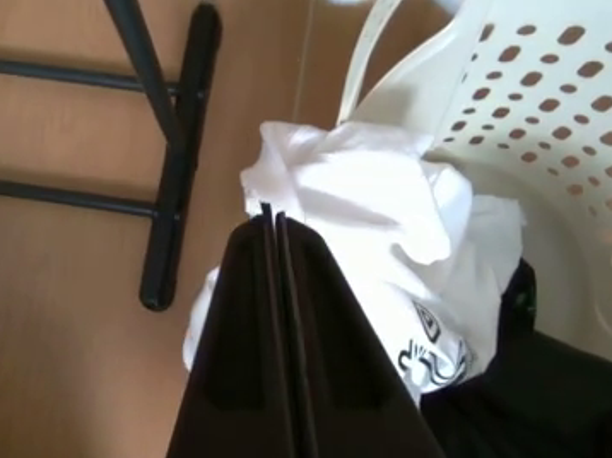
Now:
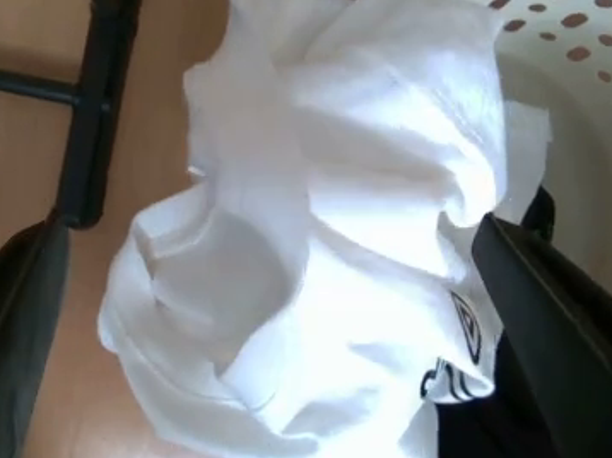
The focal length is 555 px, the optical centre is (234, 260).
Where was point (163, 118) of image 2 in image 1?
[219, 224]
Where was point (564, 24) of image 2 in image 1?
[511, 137]
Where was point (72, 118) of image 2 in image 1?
[151, 227]
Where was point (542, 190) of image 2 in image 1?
[523, 262]
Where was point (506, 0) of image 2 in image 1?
[464, 123]
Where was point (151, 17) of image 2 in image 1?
[208, 153]
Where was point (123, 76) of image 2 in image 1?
[189, 195]
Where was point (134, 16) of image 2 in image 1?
[196, 152]
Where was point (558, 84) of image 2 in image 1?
[523, 180]
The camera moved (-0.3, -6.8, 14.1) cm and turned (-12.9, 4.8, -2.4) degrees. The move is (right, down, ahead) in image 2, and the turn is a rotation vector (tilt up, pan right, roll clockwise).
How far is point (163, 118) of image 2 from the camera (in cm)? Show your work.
Same point in image 1: (219, 224)
Lens distortion: small
Without the rotation = (219, 224) rotated by (12.9, -4.8, 2.4) degrees = (175, 92)
Shift in y = 92 - 118 = -26 px
Pixels from centre = 92 - 260 = -168 px
Depth = (focal length * move down - pixels from centre * move ahead) / shift = (555 * (-6.8) - (-168) * 14.1) / (-26) = (-3774 - (-2368.8)) / (-26) = -1405.2 / (-26) = 54.0 cm
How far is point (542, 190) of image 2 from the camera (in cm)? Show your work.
Same point in image 1: (523, 262)
Lens distortion: small
Without the rotation = (523, 262) rotated by (12.9, -4.8, 2.4) degrees = (474, 149)
Shift in x = 474 - 542 = -68 px
Pixels from centre = 474 - 234 = 240 px
Depth = (focal length * move right - pixels from centre * move ahead) / shift = (555 * (-0.3) - 240 * 14.1) / (-68) = (-166.5 - 3384) / (-68) = -3550.5 / (-68) = 52.2 cm
